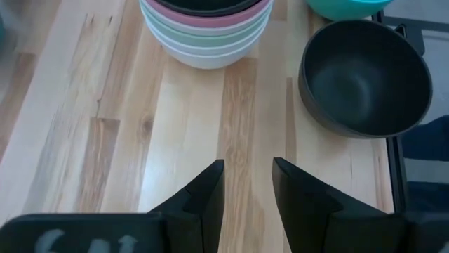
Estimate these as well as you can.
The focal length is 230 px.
Should the camera pan right to bring the teal bowl at 337,10 to the centre of the shot? Answer: yes
Rotating the image by a half turn, which half holds the teal bowl at 337,10, right or left? Answer: left
If someone looks at a mirrored copy of this photo, which side, right or left, should they search for the black bowl at 365,85? Answer: left
